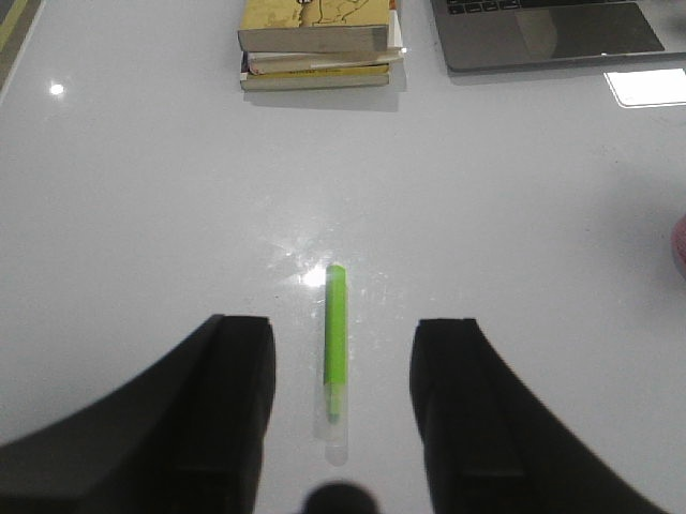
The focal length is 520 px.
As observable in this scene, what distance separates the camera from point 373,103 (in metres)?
0.532

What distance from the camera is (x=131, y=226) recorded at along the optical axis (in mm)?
458

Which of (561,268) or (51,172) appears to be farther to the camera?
(51,172)

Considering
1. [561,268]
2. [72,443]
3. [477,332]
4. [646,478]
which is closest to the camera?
[72,443]

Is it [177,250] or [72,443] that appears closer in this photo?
[72,443]

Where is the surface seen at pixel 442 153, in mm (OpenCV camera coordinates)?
(91, -74, 489)

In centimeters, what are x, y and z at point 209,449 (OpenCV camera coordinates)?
(-2.0, 3.2, 7.9)

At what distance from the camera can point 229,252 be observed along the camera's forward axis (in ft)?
1.436

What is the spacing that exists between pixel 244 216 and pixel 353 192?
0.098 metres

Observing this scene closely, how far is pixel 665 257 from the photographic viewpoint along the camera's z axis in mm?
416

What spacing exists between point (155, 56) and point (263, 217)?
268 mm

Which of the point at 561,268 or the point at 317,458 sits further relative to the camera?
the point at 561,268

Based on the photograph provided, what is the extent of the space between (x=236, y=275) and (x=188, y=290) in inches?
1.54

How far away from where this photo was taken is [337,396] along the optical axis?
36.3 cm

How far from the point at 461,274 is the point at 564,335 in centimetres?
8.5

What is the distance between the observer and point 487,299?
40.2 centimetres

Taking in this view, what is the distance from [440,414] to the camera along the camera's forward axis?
8.5cm

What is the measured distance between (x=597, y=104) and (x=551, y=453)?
1.686 feet

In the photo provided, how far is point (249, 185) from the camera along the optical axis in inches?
18.84

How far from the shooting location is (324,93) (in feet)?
1.784

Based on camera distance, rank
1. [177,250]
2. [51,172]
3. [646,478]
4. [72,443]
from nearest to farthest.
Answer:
[72,443] < [646,478] < [177,250] < [51,172]

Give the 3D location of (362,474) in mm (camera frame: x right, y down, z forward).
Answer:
(12, 154, 337)

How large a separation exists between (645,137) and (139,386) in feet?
1.707
